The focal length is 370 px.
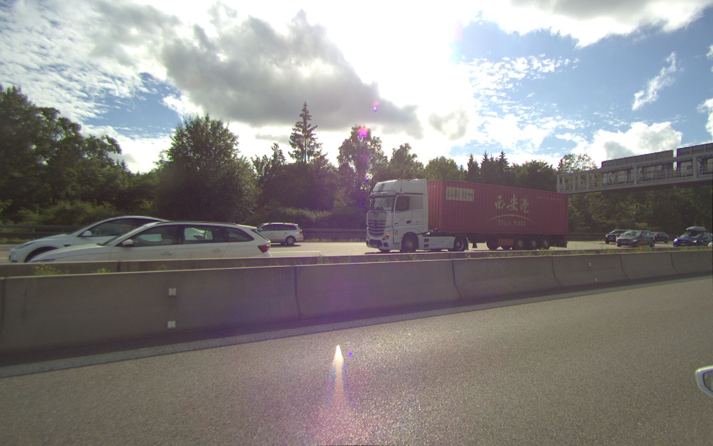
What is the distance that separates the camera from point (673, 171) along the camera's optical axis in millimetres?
39826

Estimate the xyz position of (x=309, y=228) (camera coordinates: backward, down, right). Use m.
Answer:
(-25.54, 0.17, -3.50)

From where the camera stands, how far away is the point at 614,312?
6.48 meters

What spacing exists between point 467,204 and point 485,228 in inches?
83.3

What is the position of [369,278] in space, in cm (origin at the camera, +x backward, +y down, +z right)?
(-667, 92, 18)

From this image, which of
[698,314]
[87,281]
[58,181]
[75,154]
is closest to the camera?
[87,281]

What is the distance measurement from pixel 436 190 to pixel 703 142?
36.7 meters

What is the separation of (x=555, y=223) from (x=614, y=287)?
18.6 meters

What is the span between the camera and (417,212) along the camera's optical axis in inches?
774

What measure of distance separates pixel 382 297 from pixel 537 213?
2186 cm

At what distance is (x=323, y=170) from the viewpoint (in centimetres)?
5895

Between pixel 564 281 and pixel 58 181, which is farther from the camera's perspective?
pixel 58 181

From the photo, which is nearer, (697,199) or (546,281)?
(546,281)

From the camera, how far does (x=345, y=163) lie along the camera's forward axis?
2191 inches

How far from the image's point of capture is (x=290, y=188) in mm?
47927

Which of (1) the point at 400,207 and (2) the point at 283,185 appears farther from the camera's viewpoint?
(2) the point at 283,185

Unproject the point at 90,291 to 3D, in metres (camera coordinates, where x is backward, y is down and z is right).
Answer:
(-4.56, 0.79, -3.35)

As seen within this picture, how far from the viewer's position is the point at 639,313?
6543mm

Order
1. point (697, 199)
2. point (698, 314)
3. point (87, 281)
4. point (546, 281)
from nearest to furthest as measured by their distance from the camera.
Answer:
point (87, 281) → point (698, 314) → point (546, 281) → point (697, 199)

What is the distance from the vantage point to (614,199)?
6751 cm

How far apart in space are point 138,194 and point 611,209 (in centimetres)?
7769

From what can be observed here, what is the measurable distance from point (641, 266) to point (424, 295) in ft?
30.6

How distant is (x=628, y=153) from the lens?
44.6 metres
